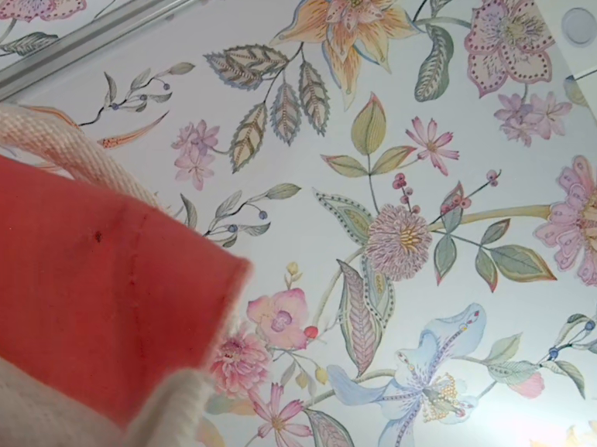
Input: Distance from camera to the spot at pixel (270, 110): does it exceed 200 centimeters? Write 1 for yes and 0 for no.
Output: 0
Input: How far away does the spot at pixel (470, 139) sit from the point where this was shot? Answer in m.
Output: 0.888 meters
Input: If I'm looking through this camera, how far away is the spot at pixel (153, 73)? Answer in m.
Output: 0.771 meters
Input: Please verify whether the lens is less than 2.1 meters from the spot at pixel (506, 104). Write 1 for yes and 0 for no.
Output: 1
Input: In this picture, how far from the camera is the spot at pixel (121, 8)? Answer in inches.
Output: 28.9 inches
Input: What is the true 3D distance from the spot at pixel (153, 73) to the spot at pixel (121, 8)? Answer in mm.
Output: 98 millimeters
